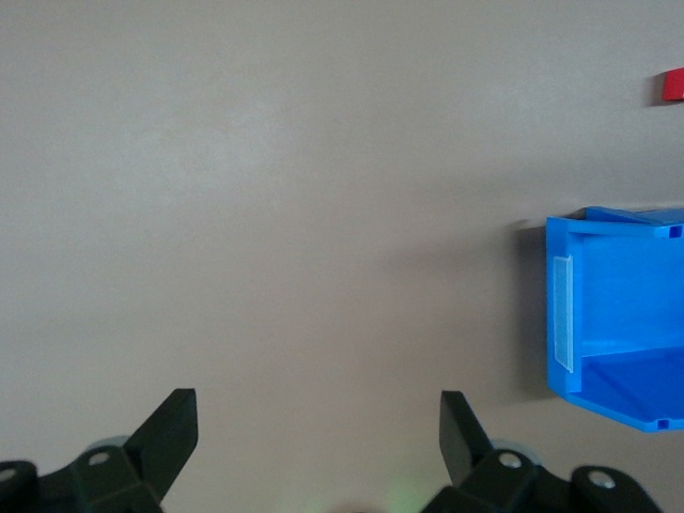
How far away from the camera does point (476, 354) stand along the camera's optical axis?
1.993ft

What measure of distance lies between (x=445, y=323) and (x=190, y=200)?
15.57 inches

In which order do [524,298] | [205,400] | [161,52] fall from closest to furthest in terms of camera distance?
[161,52] < [524,298] < [205,400]

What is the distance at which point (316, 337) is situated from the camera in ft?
1.98

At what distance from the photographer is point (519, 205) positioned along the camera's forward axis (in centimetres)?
55.7

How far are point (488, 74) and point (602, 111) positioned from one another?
0.15 metres

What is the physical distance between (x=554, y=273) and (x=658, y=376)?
207 millimetres

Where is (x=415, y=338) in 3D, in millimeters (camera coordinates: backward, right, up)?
(-603, 102, -112)

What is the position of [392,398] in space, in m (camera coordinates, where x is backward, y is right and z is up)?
(-0.624, 0.072, -0.207)

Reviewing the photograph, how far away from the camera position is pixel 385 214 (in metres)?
0.57

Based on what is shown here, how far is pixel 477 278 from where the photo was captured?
0.58 m

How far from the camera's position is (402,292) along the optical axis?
0.59m

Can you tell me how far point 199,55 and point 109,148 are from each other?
17.1 cm

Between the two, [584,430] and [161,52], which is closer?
[161,52]

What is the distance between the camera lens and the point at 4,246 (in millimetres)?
577

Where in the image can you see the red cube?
[672,84]

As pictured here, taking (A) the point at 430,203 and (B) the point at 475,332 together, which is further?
(B) the point at 475,332

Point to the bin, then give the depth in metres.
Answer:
[563,310], 0.537 metres

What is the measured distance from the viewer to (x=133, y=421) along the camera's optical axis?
2.086 ft
